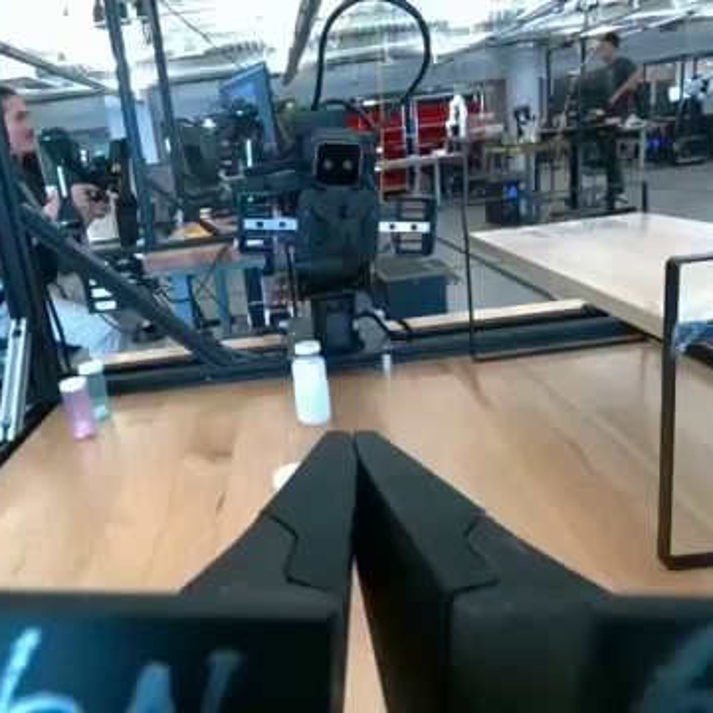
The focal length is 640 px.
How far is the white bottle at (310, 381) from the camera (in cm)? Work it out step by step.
True size ≈ 8.3 cm
Opposite edges: (306, 341), (315, 423)
Apparent size = √((315 − 306)² + (423 − 341)²) = 82 px
Depth = focal length × true size ÷ apparent size = 640 × 8.3 ÷ 82 = 64.8 cm
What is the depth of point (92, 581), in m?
0.426
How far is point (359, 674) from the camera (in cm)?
32.1
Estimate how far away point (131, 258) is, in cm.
224.2
